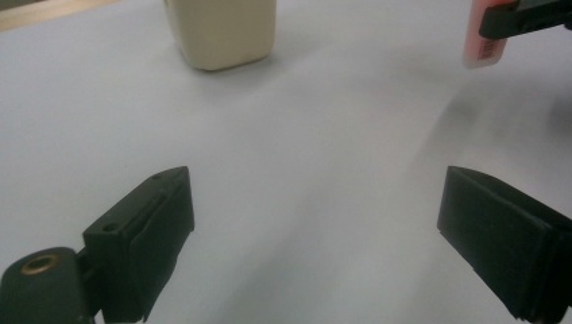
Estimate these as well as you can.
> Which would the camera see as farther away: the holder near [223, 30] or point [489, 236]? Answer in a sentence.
Between point [489, 236] and the holder near [223, 30], the one that lies farther from the camera is the holder near [223, 30].
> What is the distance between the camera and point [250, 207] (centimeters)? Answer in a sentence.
From where the picture was taken, point [250, 207] is about 17.4 cm away.
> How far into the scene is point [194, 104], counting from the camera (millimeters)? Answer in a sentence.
From where the picture was taken, point [194, 104] is about 227 mm away.
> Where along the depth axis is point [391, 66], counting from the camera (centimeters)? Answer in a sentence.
Relative to the camera, point [391, 66] sits at a depth of 28.1 cm.
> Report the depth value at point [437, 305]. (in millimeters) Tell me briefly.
The z-distance from the camera to point [437, 305] is 147 mm.
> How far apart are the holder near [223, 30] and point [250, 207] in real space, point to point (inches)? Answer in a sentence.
Taking depth into account, the holder near [223, 30] and point [250, 207] are 5.5 in apart.
